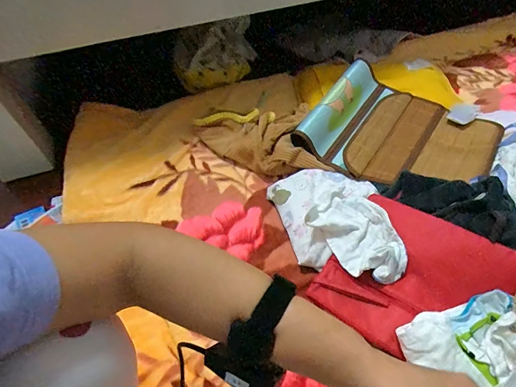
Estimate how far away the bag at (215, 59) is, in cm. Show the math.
Edges: (173, 68), (255, 51)
True size ≈ 23.6 cm
Size in the image = √((255 - 173)² + (68 - 51)²) = 84 px
Focal length ≈ 340 px
Depth = focal length · true size / size in the image = 340 · 23.6 / 84 = 95.5 cm
